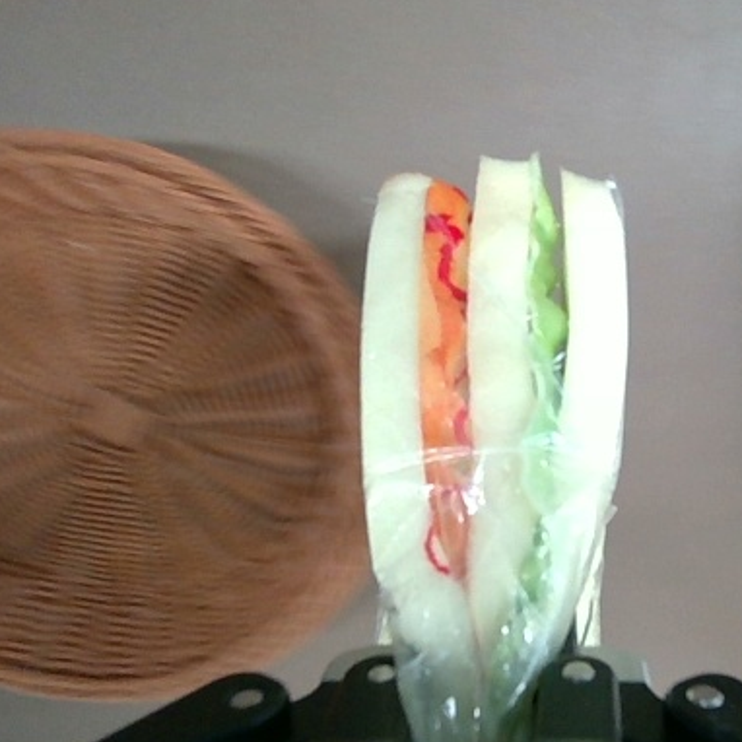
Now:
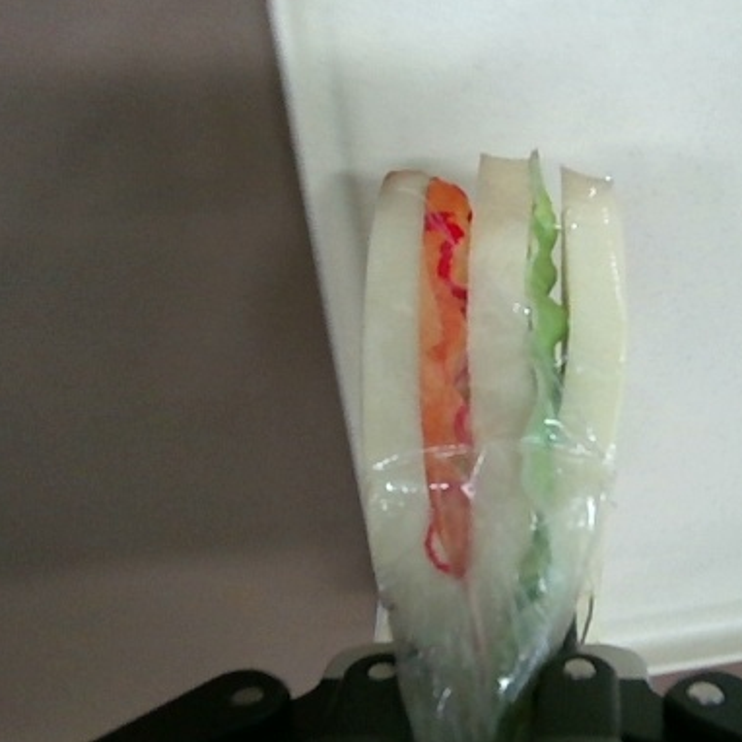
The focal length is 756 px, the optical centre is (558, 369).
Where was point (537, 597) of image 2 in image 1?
moved
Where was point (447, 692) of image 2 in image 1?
moved
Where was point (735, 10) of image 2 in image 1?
out of view
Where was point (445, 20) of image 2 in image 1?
out of view
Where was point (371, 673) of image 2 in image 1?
on the gripper
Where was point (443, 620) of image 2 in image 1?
moved
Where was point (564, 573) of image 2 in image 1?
moved
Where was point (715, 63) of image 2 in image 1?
out of view
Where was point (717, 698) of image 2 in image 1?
on the gripper
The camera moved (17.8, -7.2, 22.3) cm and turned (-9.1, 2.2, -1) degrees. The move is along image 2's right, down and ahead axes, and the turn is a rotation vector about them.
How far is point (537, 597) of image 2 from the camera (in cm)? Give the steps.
Match in image 1: it moved, so can't triangulate
Depth ≈ 11.9 cm
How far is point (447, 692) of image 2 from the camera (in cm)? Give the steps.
Match in image 1: it moved, so can't triangulate
Depth ≈ 10.9 cm
